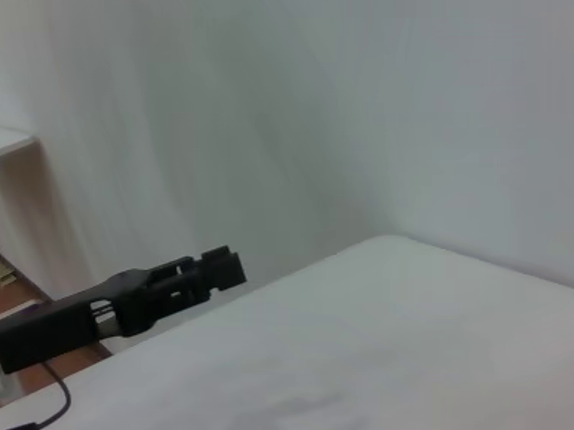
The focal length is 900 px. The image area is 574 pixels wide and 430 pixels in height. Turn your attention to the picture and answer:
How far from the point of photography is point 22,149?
7.017 feet

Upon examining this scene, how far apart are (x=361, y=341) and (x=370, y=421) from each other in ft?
0.375

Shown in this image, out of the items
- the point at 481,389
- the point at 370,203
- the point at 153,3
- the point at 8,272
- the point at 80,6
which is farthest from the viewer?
the point at 8,272

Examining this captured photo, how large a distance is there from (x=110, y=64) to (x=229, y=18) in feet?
1.424

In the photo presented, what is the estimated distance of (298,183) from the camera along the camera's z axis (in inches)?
39.95

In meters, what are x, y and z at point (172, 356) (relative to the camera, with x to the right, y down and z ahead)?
(-0.097, 0.120, 0.760)

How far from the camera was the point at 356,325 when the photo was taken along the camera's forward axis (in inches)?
28.83

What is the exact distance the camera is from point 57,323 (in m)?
0.489

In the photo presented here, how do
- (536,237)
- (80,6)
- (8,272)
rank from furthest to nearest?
(8,272) > (80,6) > (536,237)

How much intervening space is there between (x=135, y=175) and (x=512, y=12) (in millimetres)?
944

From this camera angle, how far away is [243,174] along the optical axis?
112.5 cm

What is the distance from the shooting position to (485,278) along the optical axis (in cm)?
75.9

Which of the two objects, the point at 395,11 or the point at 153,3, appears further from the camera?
the point at 153,3

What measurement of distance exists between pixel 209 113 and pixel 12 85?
0.991 m

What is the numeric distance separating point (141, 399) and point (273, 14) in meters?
0.422

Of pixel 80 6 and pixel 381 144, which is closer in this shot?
pixel 381 144

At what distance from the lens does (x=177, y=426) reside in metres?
0.650

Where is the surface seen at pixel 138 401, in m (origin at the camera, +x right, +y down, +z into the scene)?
(-0.115, 0.145, 0.700)

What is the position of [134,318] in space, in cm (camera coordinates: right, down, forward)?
(-8.3, 5.6, 48.7)

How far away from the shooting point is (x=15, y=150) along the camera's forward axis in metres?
2.101

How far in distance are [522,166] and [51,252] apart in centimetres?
185.5

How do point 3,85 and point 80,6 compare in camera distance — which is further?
point 3,85

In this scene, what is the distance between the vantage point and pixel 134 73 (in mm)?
1306
